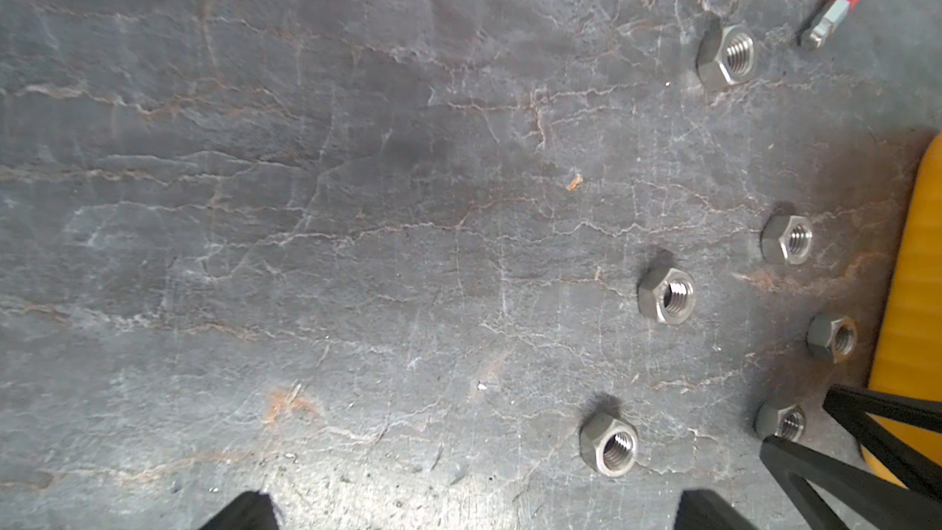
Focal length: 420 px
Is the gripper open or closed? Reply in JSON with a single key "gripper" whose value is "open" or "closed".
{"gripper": "open"}
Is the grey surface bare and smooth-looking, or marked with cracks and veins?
Marked with cracks and veins
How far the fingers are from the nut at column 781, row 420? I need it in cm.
21.7
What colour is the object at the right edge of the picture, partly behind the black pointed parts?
Yellow-orange
